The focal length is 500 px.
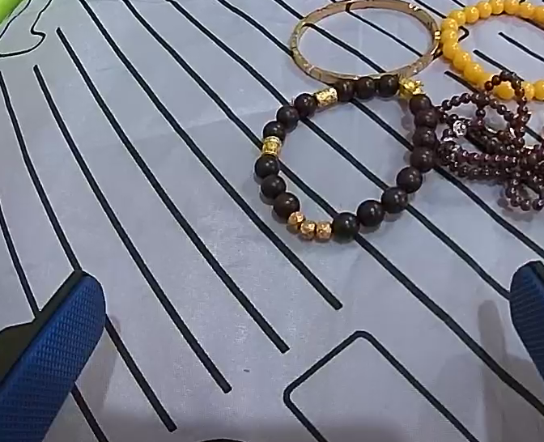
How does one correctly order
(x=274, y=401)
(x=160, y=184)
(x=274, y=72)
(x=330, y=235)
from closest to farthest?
(x=274, y=401)
(x=330, y=235)
(x=160, y=184)
(x=274, y=72)

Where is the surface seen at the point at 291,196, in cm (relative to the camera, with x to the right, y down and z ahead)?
(0.6, -0.7, 15.1)

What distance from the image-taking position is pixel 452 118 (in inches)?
6.30

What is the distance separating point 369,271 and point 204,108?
0.290 ft

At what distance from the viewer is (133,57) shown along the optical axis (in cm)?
20.4

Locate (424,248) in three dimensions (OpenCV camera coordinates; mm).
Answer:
(44, 9, 140)

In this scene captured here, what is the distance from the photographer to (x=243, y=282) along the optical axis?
144 mm

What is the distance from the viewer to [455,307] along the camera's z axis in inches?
5.09

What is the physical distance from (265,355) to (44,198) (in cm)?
9.9

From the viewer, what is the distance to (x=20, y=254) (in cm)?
15.7

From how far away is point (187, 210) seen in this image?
0.160 meters

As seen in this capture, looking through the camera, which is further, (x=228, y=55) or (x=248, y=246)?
(x=228, y=55)

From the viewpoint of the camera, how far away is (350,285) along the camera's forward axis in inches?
5.45

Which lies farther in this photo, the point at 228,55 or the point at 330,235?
the point at 228,55

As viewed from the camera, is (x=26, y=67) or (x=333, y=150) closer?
(x=333, y=150)

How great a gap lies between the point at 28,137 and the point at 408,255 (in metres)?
0.153

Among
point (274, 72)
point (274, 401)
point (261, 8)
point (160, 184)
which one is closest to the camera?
point (274, 401)

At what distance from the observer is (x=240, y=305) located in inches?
5.52

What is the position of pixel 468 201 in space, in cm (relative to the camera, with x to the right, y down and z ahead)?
(6.1, -0.4, 14.7)

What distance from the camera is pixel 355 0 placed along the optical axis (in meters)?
0.206

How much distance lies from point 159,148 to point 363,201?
7.5cm

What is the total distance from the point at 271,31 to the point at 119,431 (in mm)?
165
